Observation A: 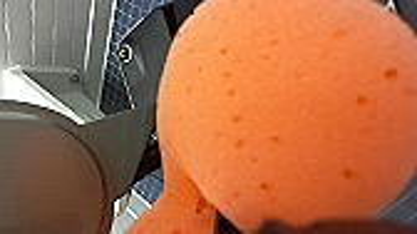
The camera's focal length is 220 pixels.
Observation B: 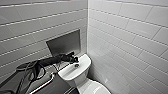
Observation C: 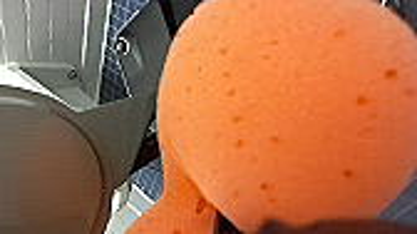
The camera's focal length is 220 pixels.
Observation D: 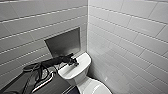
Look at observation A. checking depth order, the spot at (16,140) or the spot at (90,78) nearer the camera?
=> The spot at (16,140).
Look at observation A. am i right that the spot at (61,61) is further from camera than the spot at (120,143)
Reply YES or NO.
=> YES.
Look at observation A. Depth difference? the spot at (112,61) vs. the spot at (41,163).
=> 91.5 cm.
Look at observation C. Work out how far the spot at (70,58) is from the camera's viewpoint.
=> 99.1 cm.
